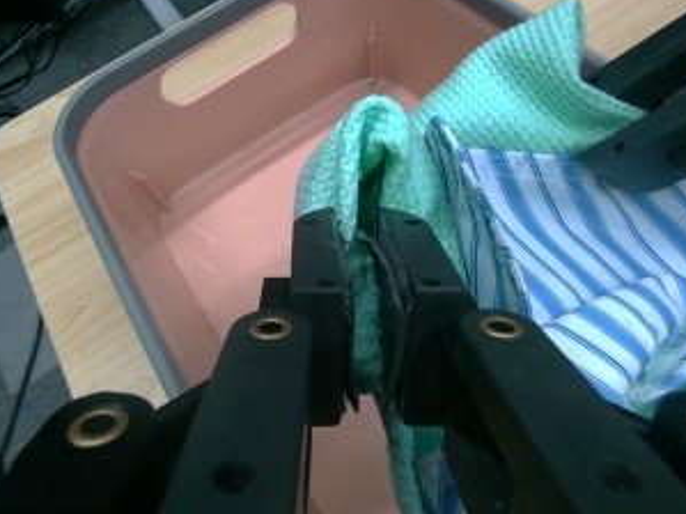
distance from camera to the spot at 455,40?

249 mm

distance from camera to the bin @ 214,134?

285 mm

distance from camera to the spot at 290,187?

288 mm

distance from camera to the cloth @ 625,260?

122 mm

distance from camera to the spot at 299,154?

298 mm

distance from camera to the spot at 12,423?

975 mm

